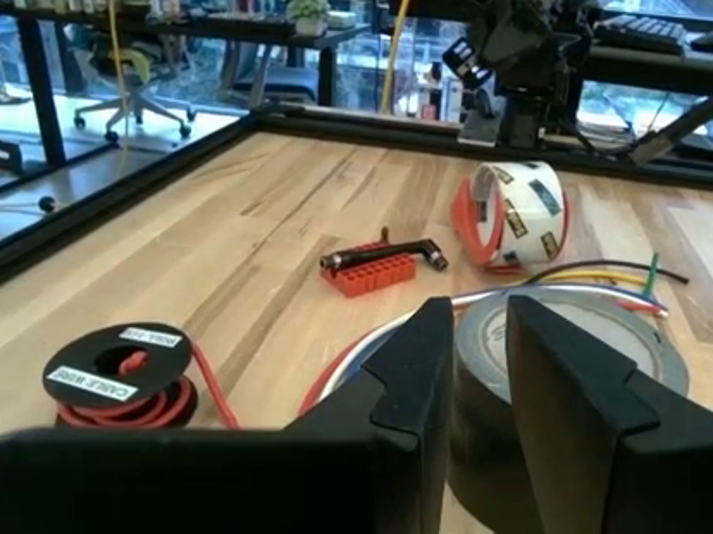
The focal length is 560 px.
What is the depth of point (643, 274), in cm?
48.8
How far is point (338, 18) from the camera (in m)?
2.278
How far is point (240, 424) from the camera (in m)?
0.296
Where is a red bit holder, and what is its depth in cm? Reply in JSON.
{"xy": [386, 273], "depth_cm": 43.3}
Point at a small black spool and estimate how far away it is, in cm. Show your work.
Position in the image: (88, 384)
Edges: (43, 374), (183, 374)
Span in the image = 183 − 43 = 140 px
True span ≈ 6.5 cm
Depth = focal length × true span / span in the image = 560 × 6.5 / 140 = 26.0 cm
